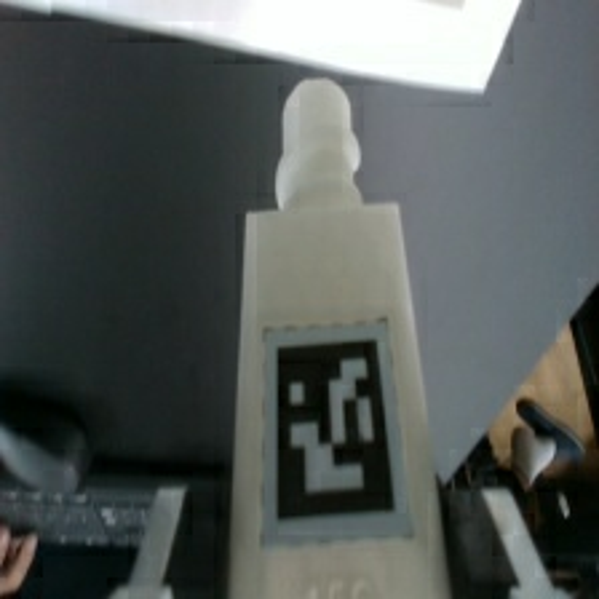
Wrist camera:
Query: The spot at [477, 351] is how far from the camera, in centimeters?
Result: approx. 35.1 centimeters
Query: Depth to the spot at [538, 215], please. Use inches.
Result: approx. 10.5 inches
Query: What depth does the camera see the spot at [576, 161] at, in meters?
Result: approx. 0.245 meters
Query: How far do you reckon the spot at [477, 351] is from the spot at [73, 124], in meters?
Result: approx. 0.304 meters
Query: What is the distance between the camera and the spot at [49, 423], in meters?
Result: approx. 0.381 meters
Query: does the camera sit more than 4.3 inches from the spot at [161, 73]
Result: yes
